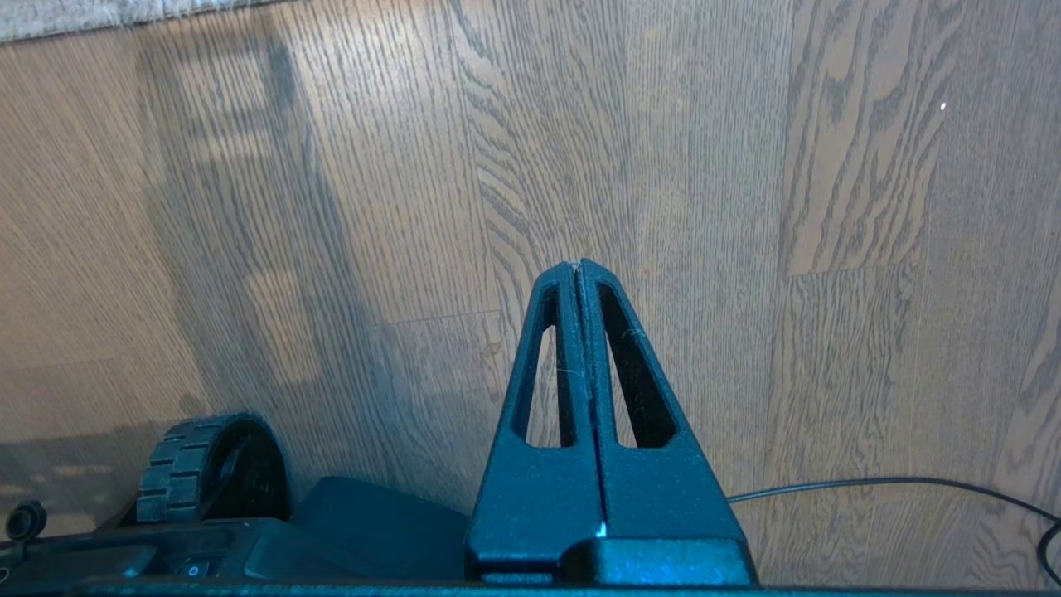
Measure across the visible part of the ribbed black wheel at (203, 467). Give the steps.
True span ≈ 12.1 cm
Endpoints: (144, 470), (282, 464)
Span in the image = √((282 − 144)² + (470 − 464)²) = 138 px
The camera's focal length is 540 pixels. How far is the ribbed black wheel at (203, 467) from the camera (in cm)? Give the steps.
Depth = focal length × true span ÷ span in the image = 540 × 12.1 ÷ 138 = 47.3 cm
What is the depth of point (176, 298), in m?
0.496
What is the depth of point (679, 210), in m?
0.452
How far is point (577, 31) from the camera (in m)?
0.398
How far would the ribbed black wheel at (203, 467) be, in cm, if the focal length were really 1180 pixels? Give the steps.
Depth = focal length × true span ÷ span in the image = 1180 × 12.1 ÷ 138 = 103.5 cm
